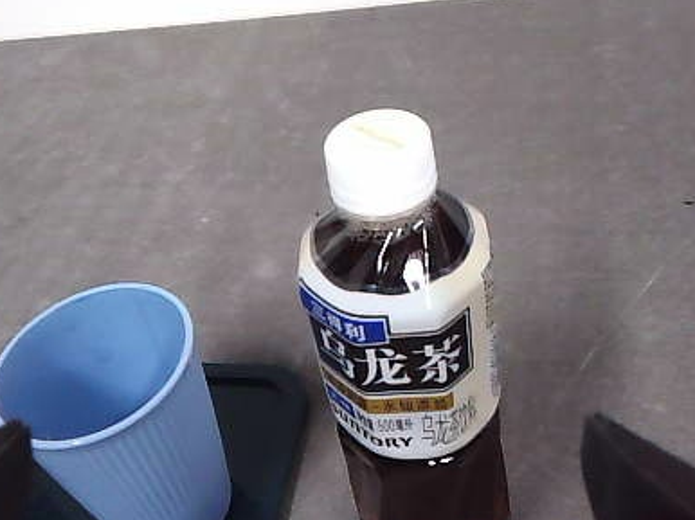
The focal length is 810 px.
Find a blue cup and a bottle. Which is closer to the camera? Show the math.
Blue cup: pixel (101, 376), depth ≈ 36.5 cm
Bottle: pixel (397, 261), depth ≈ 22.5 cm
Depths: 22.5 < 36.5
Closer: bottle
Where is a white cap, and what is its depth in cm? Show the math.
Location: (377, 153)
Endpoints: (326, 172), (433, 154)
Size in the image = √((433 - 326)² + (172 - 154)²) = 109 px
Real size ≈ 2.9 cm
Depth = focal length × real size / size in the image = 810 × 2.9 / 109 = 21.6 cm
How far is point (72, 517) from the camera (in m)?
0.39
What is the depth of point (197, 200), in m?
0.56
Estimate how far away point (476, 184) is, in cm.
51.5
